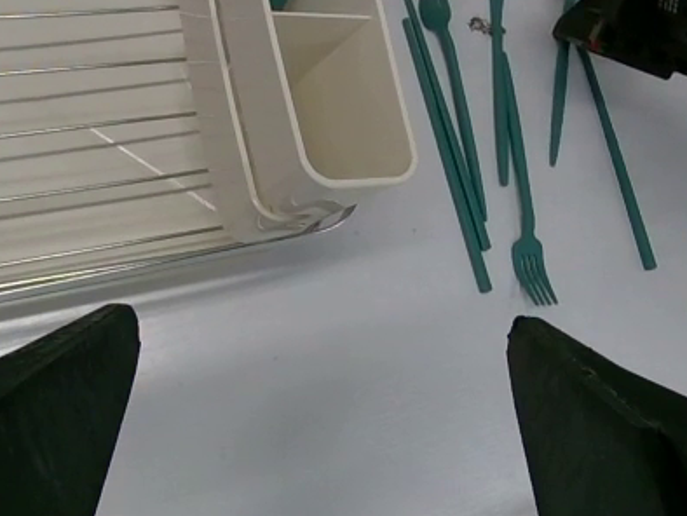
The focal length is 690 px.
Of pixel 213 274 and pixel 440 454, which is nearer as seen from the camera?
pixel 213 274

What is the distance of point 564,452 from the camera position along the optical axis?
0.11 metres

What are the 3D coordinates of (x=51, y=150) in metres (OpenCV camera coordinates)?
(-0.153, -0.056, 0.357)

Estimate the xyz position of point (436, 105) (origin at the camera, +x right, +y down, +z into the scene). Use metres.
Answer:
(0.062, -0.101, 0.451)

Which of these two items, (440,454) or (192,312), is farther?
(440,454)

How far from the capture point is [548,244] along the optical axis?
46.1 cm

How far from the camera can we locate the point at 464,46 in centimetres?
46.7

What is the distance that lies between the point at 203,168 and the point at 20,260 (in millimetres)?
105

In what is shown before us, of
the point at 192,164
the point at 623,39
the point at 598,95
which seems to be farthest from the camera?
the point at 598,95

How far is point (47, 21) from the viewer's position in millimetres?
367

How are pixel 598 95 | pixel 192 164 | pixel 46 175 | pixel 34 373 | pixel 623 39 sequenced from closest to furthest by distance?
pixel 34 373 → pixel 46 175 → pixel 192 164 → pixel 623 39 → pixel 598 95

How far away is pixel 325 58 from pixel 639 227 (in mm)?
308

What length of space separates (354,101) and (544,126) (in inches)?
10.12

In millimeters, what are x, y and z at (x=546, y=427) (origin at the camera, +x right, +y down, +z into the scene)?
(36, 30, 121)

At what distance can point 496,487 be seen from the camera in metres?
0.42

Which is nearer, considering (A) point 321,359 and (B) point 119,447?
(B) point 119,447

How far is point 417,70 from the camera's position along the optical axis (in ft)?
1.48

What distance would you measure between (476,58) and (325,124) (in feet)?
0.75

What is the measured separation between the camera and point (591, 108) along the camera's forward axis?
49.3 cm

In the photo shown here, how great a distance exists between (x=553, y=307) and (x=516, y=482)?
0.376 ft

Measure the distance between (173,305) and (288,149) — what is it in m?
0.18

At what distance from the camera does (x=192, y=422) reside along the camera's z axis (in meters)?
0.37

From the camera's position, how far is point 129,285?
1.214ft
